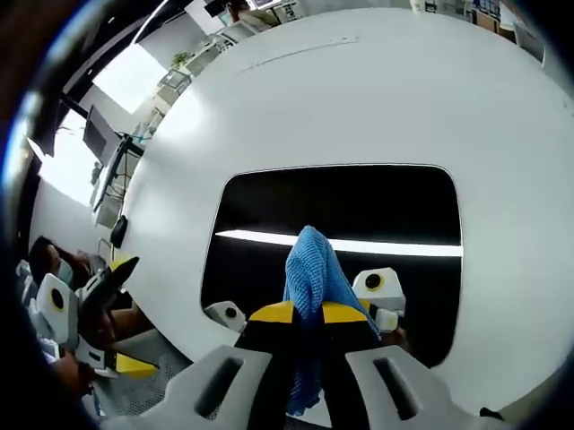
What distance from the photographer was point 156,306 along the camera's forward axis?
0.204 meters

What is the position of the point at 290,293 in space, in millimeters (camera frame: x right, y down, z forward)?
(-4, 42, 99)

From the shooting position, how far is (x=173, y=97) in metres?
2.323

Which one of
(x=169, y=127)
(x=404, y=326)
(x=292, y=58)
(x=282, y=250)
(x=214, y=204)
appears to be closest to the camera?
(x=404, y=326)

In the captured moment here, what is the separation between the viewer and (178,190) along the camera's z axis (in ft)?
0.858

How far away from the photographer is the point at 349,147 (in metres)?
0.164

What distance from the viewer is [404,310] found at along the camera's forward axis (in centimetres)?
10.2

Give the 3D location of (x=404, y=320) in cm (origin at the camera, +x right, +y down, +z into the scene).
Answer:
(7.3, 7.0, 10.0)

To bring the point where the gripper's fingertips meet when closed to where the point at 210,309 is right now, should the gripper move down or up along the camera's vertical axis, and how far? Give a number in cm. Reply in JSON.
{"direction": "down", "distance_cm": 3.9}

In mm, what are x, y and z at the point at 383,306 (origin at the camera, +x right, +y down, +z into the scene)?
(58, 60, 107)

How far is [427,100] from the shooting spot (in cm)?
14.8

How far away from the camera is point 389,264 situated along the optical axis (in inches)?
4.61

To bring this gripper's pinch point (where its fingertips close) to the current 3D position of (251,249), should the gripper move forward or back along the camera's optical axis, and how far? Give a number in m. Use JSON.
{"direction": "forward", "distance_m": 0.037}

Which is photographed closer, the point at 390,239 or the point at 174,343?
the point at 390,239

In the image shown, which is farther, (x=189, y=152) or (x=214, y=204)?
(x=189, y=152)

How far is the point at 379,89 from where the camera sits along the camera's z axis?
0.581ft

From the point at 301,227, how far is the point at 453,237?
4.78 inches

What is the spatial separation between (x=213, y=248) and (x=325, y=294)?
0.135 meters

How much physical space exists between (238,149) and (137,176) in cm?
49.9

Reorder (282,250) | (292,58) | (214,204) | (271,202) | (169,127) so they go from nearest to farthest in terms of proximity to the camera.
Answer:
1. (282,250)
2. (271,202)
3. (214,204)
4. (292,58)
5. (169,127)

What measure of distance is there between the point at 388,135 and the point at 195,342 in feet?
1.000

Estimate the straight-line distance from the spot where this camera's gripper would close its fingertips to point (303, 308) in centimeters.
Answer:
4.0

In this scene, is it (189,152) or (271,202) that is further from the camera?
(189,152)

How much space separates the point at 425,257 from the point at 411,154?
3.54 inches

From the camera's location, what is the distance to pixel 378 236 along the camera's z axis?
12.7 cm

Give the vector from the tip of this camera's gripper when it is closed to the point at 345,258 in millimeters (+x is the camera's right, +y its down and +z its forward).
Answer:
(24, -26, 3)

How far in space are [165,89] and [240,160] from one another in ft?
11.986
